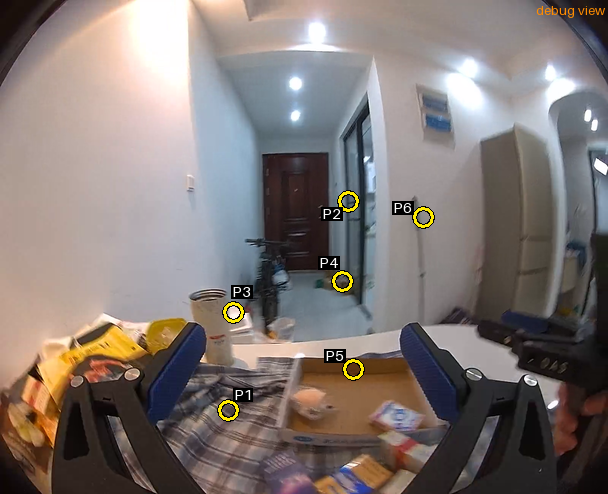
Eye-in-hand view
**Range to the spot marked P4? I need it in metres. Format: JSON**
{"value_m": 3.23}

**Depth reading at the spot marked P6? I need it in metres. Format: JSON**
{"value_m": 1.52}

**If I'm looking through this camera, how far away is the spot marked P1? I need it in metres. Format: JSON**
{"value_m": 0.32}

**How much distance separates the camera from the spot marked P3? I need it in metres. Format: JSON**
{"value_m": 1.43}

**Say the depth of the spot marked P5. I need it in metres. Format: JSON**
{"value_m": 0.42}

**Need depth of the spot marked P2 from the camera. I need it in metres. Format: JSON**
{"value_m": 3.17}

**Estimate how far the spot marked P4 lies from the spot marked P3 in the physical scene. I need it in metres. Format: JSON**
{"value_m": 2.05}

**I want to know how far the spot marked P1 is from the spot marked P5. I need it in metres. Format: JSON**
{"value_m": 0.25}

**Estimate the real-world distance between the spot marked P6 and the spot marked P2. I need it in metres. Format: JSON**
{"value_m": 1.73}

